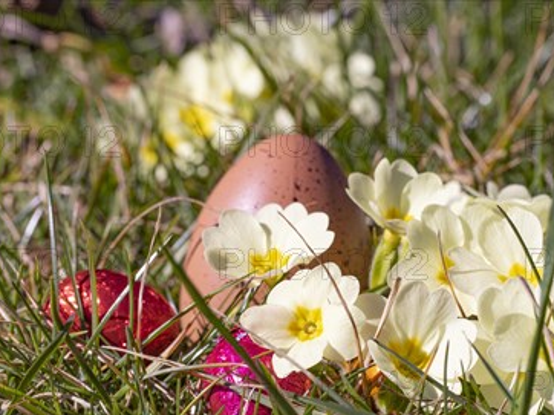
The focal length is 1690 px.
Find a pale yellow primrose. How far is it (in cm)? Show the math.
Pixel: (308, 320)
Opposite edges: (259, 342), (358, 293)
Size in pixels = sqrt((358 - 259)**2 + (342 - 293)**2) = 110 px
Actual size ~ 2.5 cm
Depth = focal length * actual size / size in pixels = 1690 * 2.5 / 110 = 38.4 cm
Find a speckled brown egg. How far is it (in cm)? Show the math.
Pixel: (282, 187)
Opposite edges: (181, 293), (342, 170)
Size in pixels = sqrt((342 - 181)**2 + (293 - 170)**2) = 203 px
Actual size ~ 5.0 cm
Depth = focal length * actual size / size in pixels = 1690 * 5.0 / 203 = 41.6 cm
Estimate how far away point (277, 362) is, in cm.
37.4
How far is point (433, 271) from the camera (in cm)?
39.5
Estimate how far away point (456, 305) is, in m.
0.380
